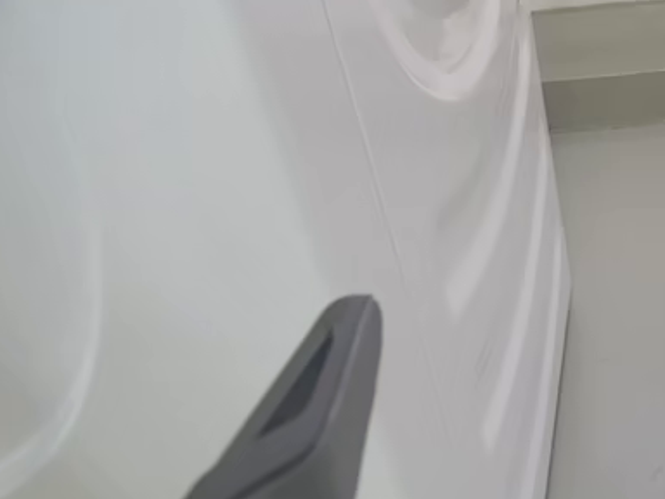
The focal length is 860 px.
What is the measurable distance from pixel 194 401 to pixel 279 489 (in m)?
0.263

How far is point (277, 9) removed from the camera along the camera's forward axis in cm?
26.1

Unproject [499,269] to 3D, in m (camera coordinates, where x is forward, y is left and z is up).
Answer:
(0.518, -0.102, -0.013)

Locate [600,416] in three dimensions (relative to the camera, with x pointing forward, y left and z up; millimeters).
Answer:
(684, -220, -140)

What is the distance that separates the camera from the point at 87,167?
0.291 m

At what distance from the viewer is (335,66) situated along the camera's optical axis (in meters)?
0.297

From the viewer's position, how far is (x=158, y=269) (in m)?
0.305

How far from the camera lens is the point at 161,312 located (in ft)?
1.040

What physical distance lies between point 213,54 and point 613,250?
2.268ft

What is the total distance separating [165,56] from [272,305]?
8.9 cm

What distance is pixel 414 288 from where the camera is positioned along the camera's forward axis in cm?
36.4

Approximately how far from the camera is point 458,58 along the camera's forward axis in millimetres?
451

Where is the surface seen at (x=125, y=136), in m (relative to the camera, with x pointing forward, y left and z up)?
(0.278, 0.060, 0.034)

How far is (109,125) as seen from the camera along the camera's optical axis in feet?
0.911

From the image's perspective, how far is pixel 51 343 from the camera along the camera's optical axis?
37.0cm

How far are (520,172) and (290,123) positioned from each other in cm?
36.6
